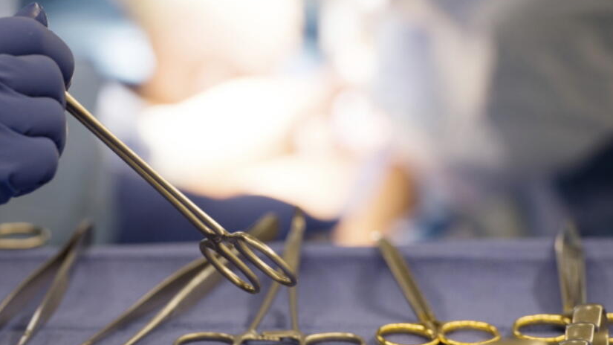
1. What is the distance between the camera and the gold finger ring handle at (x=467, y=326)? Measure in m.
0.566
